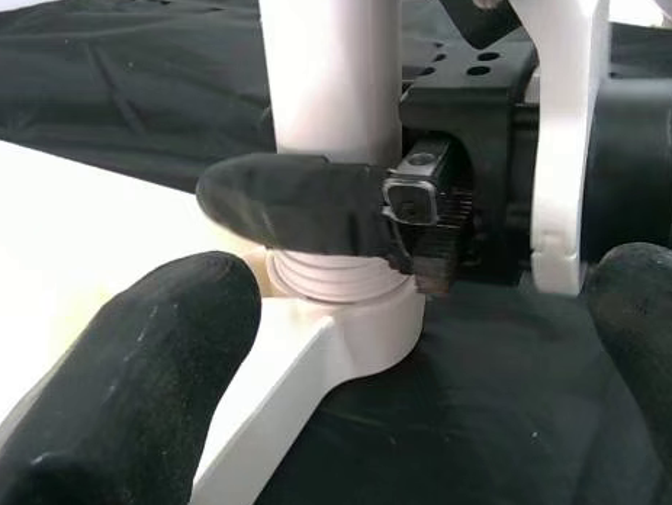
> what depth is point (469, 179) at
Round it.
It's 14cm away.
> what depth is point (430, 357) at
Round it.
It's 22cm away.
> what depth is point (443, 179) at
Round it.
It's 13cm away.
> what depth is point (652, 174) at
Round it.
It's 12cm away.
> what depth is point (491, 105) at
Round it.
It's 13cm away.
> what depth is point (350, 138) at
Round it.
It's 15cm away.
